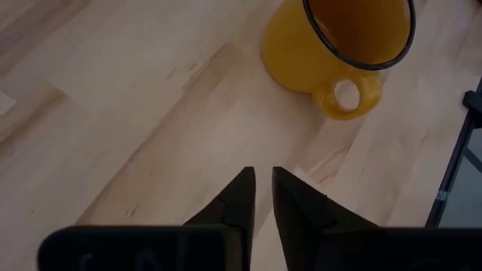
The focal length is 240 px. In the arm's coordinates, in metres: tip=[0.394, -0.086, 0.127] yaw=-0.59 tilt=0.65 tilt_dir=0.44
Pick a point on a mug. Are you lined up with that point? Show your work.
Mug: pixel (330, 52)
Going straight down, the gripper lands at: (203, 184)
Offset right in the image ≈ 0.073 m
Offset up in the image ≈ 0.096 m
Image right, in the arm's axes = (cos(yaw), sin(yaw)) = (cos(-0.59), sin(-0.59)) = (0.831, -0.556)
Image up, in the arm's axes = (-sin(yaw), cos(yaw)) = (0.556, 0.831)
Move = offset right × image right + offset up × image up = 0.073 × (0.831, -0.556) + 0.096 × (0.556, 0.831) = (0.114, 0.039) m
New position = tip + move = (0.394, -0.086) + (0.114, 0.039) = (0.508, -0.047) m
Distance to move = √(0.114² + 0.039²) = 0.120 m
Lined up (within 0.02 m)? 0.120 ≥ 0.02, so no
